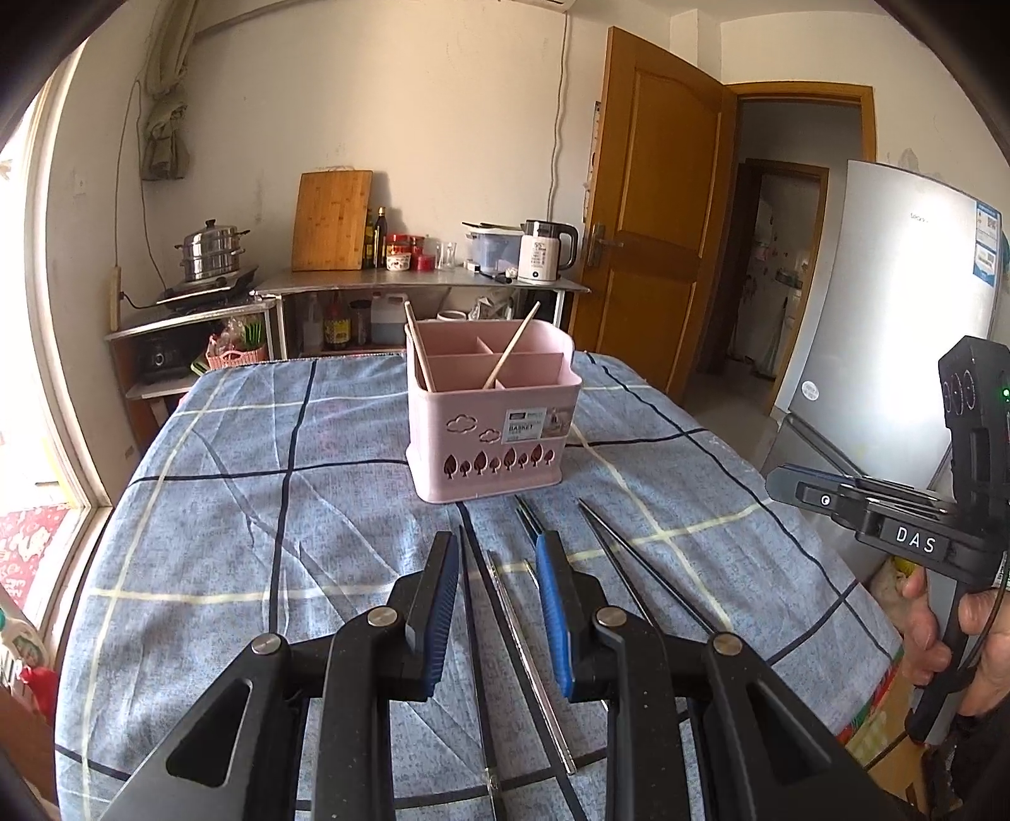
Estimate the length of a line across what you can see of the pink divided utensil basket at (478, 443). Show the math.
Real size ≈ 17.1 cm
Edge pixels: (493, 320), (493, 494)
Apparent size = 494 - 320 = 174 px
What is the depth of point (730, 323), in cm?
284.8
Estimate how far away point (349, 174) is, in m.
1.209
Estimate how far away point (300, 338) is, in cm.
139.2
